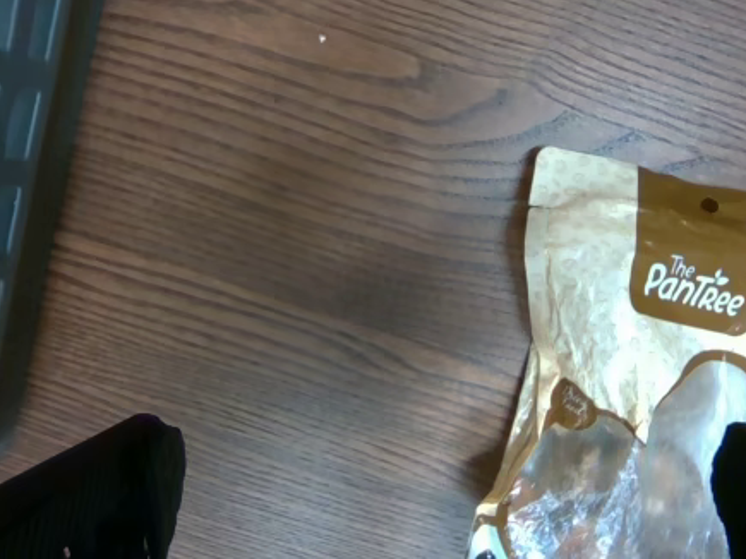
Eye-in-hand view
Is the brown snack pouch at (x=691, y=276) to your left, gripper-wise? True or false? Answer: False.
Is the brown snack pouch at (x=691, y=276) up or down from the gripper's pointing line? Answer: down
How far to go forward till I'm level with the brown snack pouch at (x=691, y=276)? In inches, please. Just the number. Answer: 5.1
